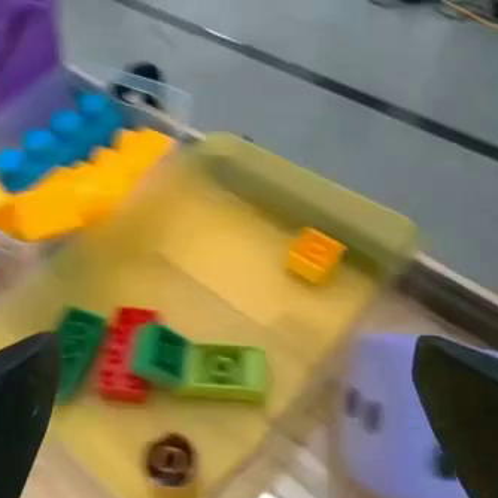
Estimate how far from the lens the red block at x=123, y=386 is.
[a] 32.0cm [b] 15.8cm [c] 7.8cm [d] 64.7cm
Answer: [a] 32.0cm
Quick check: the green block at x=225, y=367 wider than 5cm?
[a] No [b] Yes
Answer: [a] No
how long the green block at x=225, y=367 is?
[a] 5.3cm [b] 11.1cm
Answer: [a] 5.3cm
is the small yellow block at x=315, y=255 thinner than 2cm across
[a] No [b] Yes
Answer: [a] No
